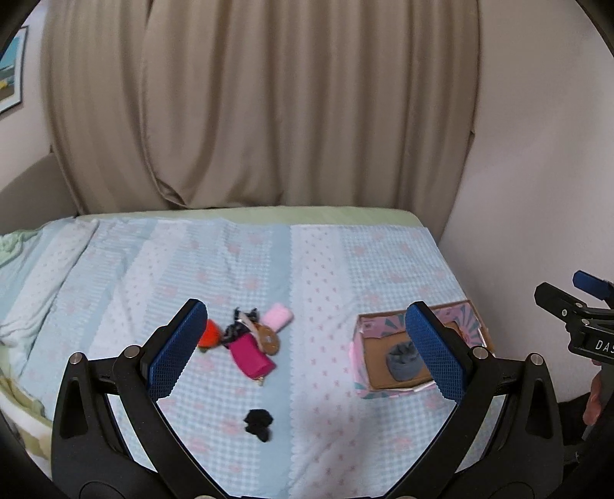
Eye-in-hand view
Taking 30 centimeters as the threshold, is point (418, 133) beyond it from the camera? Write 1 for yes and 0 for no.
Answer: 1
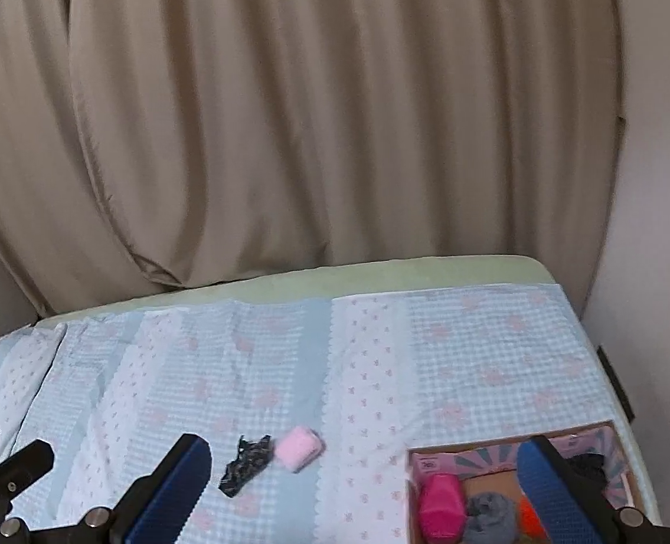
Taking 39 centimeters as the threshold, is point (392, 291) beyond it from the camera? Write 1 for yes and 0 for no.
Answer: 1
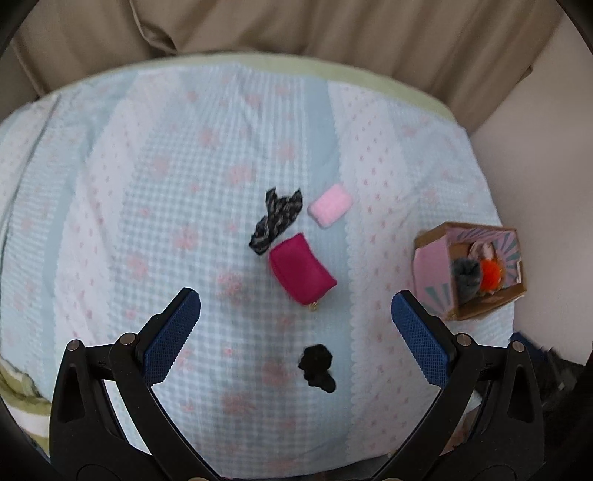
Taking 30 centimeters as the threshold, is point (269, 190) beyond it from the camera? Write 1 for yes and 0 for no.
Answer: 1
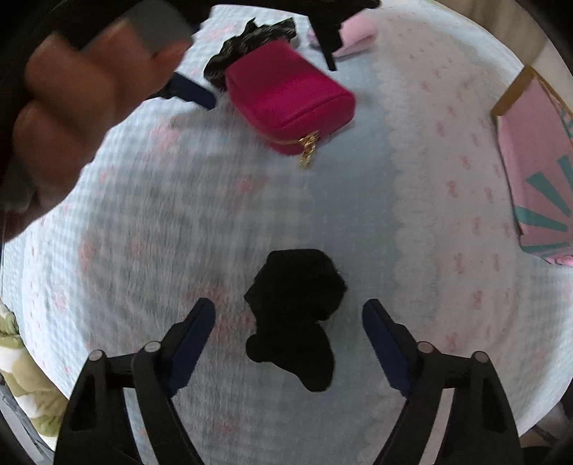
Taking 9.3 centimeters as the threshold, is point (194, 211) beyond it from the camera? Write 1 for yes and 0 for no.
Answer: 1
